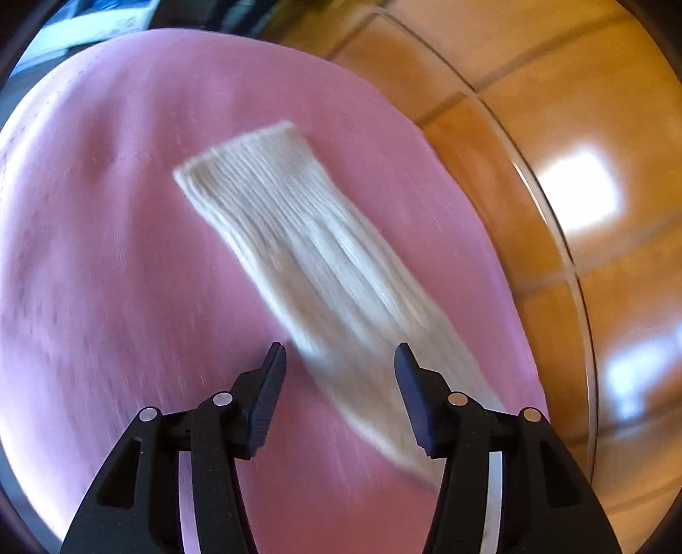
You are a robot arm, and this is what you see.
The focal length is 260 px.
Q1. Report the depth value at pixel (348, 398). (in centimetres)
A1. 12.8 cm

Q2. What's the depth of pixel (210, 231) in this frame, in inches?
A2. 4.5 in

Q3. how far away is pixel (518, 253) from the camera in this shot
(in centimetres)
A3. 44.0 cm

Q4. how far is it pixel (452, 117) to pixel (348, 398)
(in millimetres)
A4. 579 mm

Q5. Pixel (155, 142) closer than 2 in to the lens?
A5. no

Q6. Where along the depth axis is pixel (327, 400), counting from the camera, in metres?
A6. 0.122 m

